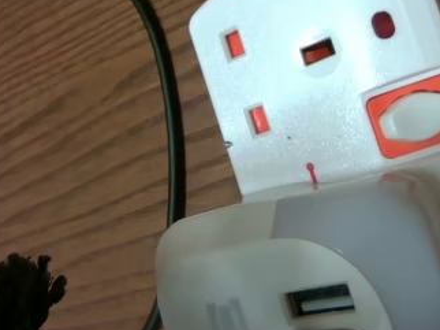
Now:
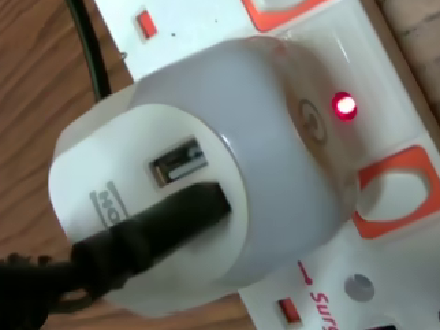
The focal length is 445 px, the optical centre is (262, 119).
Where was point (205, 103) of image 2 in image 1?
[363, 252]
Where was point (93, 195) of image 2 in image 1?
[211, 306]
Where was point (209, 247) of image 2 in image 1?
out of view
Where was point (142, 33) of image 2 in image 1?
[253, 127]
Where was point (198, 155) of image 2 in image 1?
[343, 295]
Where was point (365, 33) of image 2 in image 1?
out of view
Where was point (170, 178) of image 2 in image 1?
[303, 309]
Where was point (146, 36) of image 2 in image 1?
[258, 131]
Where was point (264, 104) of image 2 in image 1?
[423, 264]
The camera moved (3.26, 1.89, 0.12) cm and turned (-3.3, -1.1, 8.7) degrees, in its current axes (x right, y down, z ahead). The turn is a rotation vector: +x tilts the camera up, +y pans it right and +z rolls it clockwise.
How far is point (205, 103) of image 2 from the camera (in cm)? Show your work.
Same point in image 1: (363, 252)
Lens distortion: small
With the camera's turn undone = (363, 252) rotated by (3.3, 1.1, -8.7) degrees = (387, 208)
Shift in x = 387 - 205 = 182 px
Pixels from centre = 387 - 262 = 125 px
Depth = (focal length * move right - pixels from centre * move ahead) / shift = (445 * 3.26 - 125 * 0.12) / 182 = (1450.7 - 15) / 182 = 1435.7 / 182 = 7.9 cm
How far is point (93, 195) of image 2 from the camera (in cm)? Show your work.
Same point in image 1: (211, 306)
Lens distortion: small
With the camera's turn undone = (211, 306) rotated by (3.3, 1.1, -8.7) degrees = (247, 281)
Shift in x = 247 - 93 = 154 px
Pixels from centre = 247 - 262 = -15 px
Depth = (focal length * move right - pixels from centre * move ahead) / shift = (445 * 3.26 - (-15) * 0.12) / 154 = (1450.7 - (-1.8)) / 154 = 1452.5 / 154 = 9.4 cm
